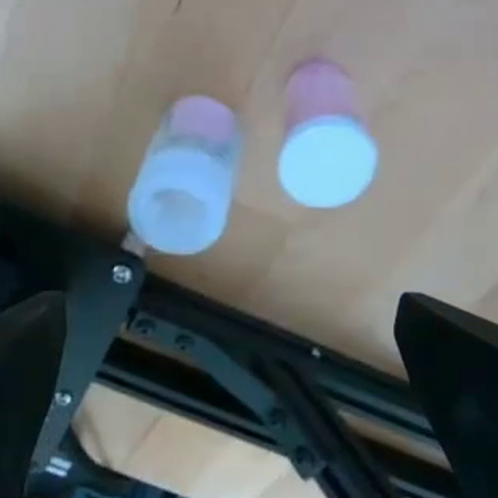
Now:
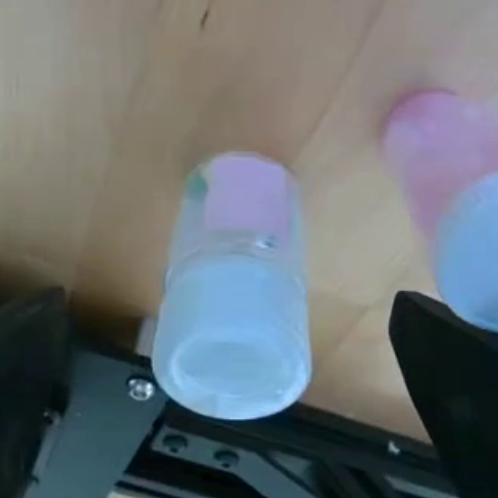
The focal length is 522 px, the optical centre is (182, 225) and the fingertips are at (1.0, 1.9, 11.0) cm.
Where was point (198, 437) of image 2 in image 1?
[164, 322]
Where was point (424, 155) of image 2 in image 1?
[302, 102]
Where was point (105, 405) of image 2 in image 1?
[94, 288]
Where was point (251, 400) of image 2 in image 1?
[187, 238]
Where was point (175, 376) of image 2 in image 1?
[142, 212]
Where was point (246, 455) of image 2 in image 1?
[201, 341]
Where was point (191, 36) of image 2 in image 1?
[169, 15]
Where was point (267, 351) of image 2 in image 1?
[199, 199]
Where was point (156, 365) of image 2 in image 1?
[131, 207]
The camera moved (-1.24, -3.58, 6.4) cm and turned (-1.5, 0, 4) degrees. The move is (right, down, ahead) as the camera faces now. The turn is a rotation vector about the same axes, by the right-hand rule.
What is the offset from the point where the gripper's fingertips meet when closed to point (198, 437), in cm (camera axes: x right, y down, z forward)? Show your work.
Same point in image 1: (164, 322)
Lens distortion: small
With the camera's turn undone = (164, 322) rotated by (1.5, 0, -4) degrees = (170, 309)
Disparity in y = 309 − 437 = -128 px
Pixels from centre = 309 − 225 = 84 px
Depth = (focal length × move down − pixels from centre × move ahead) ÷ disparity = (522 × (-3.58) − 84 × 6.4) ÷ (-128) = (-1868.76 − 537.6) ÷ (-128) = -2406.36 ÷ (-128) = 18.8 cm
Right of the camera = (x − centre x) × depth ÷ focal length = (198 − 182) × 18.8 ÷ 522 = 0.6 cm
Down from the camera = (y − centre y) × depth ÷ focal length = (437 − 225) × 18.8 ÷ 522 = 7.6 cm
From the fingertips = (right, down, depth) − fingertips = (0.6, 7.6, 18.8) − (1.0, 1.9, 11.0) = (-0.4, 5.7, 7.8) cm
If I closed now, would that point be between the fingertips? no
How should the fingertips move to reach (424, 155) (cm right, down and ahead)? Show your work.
Same point in image 1: (302, 102)
Lens distortion: small
With the camera's turn undone = (302, 102) rotated by (1.5, 0, -4) degrees = (293, 79)
Disparity in x = 293 − 424 = -131 px
Pixels from centre = 293 − 182 = 111 px
Depth = (focal length × move right − pixels from centre × move ahead) ÷ disparity = (522 × (-1.24) − 111 × 6.4) ÷ (-131) = (-647.28 − 710.4) ÷ (-131) = -1357.68 ÷ (-131) = 10.4 cm
Right of the camera = (x − centre x) × depth ÷ focal length = (424 − 182) × 10.4 ÷ 522 = 4.8 cm
Down from the camera = (y − centre y) × depth ÷ focal length = (155 − 225) × 10.4 ÷ 522 = -1.4 cm
From the fingertips = (right, down, depth) − fingertips = (4.8, -1.4, 10.4) − (1.0, 1.9, 11.0) = (3.8, -3.3, -0.6) cm
If I closed now, would that point be between the fingertips? no
